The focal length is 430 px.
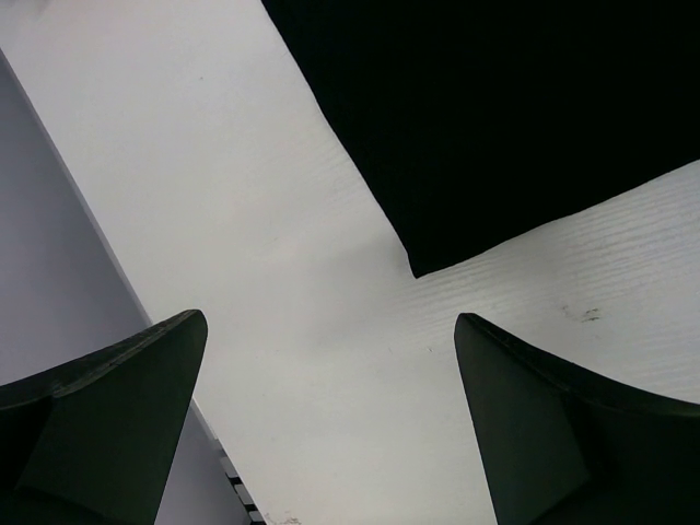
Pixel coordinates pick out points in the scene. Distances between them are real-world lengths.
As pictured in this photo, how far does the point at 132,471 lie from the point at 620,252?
0.208m

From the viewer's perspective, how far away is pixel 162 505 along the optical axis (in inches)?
13.78

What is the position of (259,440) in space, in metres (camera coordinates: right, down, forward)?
(-0.066, 0.132, 0.329)

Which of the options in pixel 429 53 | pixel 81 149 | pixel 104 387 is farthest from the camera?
pixel 81 149

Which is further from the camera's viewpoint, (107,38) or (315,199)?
(107,38)

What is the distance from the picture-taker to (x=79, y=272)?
0.348 metres

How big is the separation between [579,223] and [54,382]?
0.206 metres

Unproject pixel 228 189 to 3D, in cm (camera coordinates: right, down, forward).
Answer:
(-7.3, -5.0, 26.7)

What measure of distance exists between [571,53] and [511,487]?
17.0cm

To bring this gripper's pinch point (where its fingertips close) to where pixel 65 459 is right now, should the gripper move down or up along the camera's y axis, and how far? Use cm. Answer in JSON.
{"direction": "down", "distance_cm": 1.7}

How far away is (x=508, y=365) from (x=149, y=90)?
10.55 inches

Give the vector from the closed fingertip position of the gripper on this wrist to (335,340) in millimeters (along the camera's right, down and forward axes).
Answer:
(-1, 28, 123)

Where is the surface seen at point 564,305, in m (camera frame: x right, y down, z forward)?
(0.109, 0.018, 0.212)

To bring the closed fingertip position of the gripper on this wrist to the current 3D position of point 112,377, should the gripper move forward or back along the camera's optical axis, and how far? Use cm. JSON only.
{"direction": "back", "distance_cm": 5.8}

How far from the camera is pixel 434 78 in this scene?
0.199m

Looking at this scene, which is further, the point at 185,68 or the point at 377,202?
the point at 185,68

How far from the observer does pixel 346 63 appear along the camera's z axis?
0.699 feet

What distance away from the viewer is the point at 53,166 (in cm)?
33.5

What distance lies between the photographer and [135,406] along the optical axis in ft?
0.332

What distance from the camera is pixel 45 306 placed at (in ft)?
1.056

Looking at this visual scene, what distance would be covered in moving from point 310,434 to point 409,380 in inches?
3.72

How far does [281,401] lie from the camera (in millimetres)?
307

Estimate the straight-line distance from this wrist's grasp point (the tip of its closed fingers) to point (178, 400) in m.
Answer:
0.054

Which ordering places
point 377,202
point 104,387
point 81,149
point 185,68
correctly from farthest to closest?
point 81,149 → point 185,68 → point 377,202 → point 104,387

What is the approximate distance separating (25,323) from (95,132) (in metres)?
0.148

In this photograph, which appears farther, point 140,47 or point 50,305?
point 50,305

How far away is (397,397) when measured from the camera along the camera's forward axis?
0.267 m
